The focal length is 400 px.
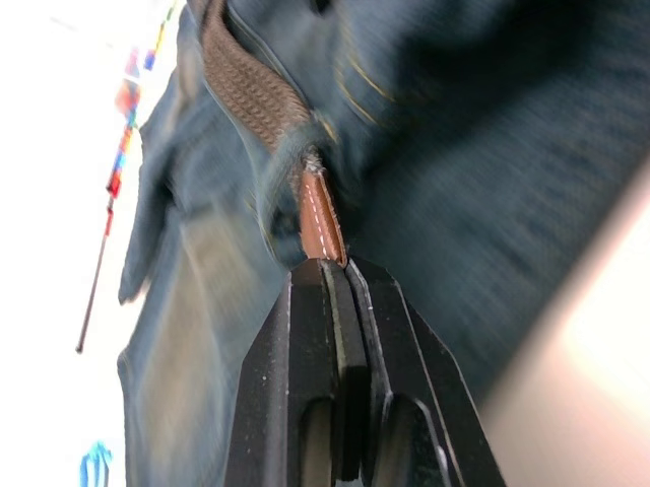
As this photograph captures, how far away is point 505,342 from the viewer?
0.09 meters

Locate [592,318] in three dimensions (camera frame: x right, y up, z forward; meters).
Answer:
(0.057, -0.016, 0.083)

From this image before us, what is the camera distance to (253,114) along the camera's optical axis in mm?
134

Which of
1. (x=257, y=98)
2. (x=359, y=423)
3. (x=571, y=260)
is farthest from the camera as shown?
(x=257, y=98)

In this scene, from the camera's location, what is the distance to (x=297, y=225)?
0.11m

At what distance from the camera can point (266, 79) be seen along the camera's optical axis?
0.450 feet

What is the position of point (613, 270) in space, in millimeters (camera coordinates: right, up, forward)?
(60, -6, 82)

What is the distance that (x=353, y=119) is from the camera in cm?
9.9

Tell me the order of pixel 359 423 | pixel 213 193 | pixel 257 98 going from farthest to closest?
pixel 213 193 → pixel 257 98 → pixel 359 423

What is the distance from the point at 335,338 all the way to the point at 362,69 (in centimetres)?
6.3

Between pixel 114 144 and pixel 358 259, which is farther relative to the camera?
pixel 114 144

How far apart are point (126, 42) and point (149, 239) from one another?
66.4 cm

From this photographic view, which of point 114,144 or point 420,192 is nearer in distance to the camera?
point 420,192

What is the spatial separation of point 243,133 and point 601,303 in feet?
0.37

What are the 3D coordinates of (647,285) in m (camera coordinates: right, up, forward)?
(0.064, -0.009, 0.078)

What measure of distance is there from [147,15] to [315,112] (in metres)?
0.83

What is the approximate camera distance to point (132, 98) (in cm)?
77.4

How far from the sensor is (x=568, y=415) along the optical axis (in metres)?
0.08

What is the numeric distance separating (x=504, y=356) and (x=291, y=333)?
5.6cm

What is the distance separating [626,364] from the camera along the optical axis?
79mm

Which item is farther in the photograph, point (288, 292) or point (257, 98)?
point (257, 98)

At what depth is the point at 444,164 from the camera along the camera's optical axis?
0.10 meters
